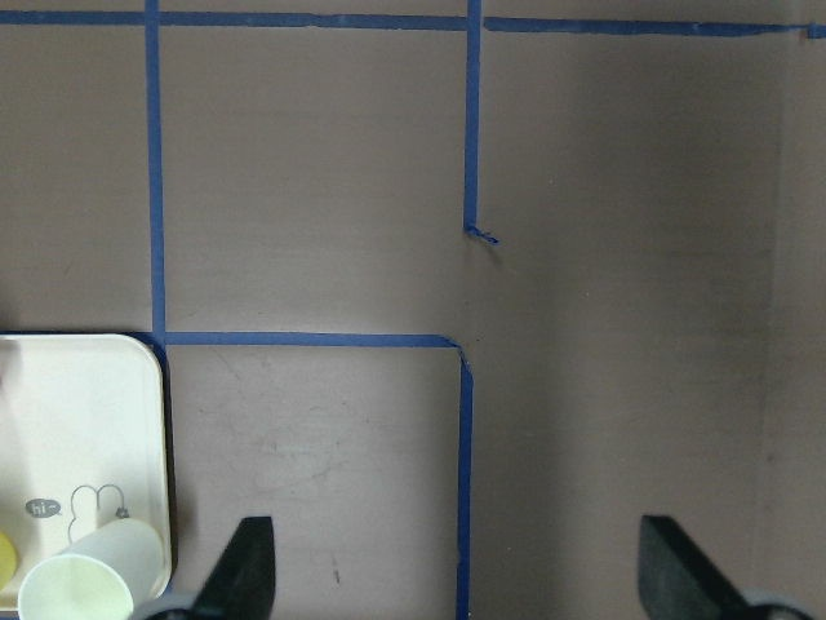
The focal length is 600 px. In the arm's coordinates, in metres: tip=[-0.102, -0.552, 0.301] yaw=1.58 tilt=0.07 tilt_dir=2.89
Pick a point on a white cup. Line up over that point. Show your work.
White cup: pixel (93, 593)
Spot straight below the gripper: (428, 369)
Error right in the picture ≈ -0.265 m
Error up in the picture ≈ -0.167 m
Picture right, in the arm's axes = (cos(yaw), sin(yaw)) = (cos(1.58), sin(1.58)) = (-0.009, 1.000)
Picture up, in the arm's axes = (-sin(yaw), cos(yaw)) = (-1.000, -0.009)
Move = error right × picture right + error up × picture up = -0.265 × (-0.009, 1.000) + (-0.167) × (-1.000, -0.009) = (0.169, -0.263) m
Goal = tip + move = (-0.102, -0.552) + (0.169, -0.263) = (0.067, -0.815) m
Distance to move = √(0.169² + (-0.263)²) = 0.313 m
Already lined up (within 0.02 m)? 0.313 ≥ 0.02, so no
